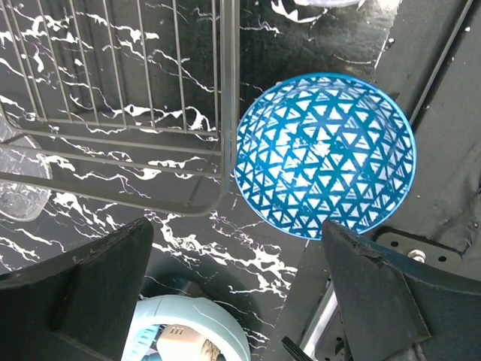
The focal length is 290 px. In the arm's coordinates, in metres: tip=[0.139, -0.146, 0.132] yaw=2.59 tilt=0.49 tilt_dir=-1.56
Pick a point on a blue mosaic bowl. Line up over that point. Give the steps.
Blue mosaic bowl: pixel (325, 154)
Going straight down, the gripper lands at: (273, 155)
Error right in the picture ≈ 0.040 m
Error up in the picture ≈ 0.004 m
Picture right, in the arm's axes = (cos(yaw), sin(yaw)) = (cos(2.59), sin(2.59)) = (-0.852, 0.524)
Picture up, in the arm's axes = (-sin(yaw), cos(yaw)) = (-0.524, -0.852)
Move = error right × picture right + error up × picture up = 0.040 × (-0.852, 0.524) + 0.004 × (-0.524, -0.852) = (-0.036, 0.018) m
New position = tip + move = (0.139, -0.146) + (-0.036, 0.018) = (0.103, -0.128) m
Distance to move = √((-0.036)² + 0.018²) = 0.040 m
Lined up before the move (within 0.02 m)? 0.040 ≥ 0.02, so no
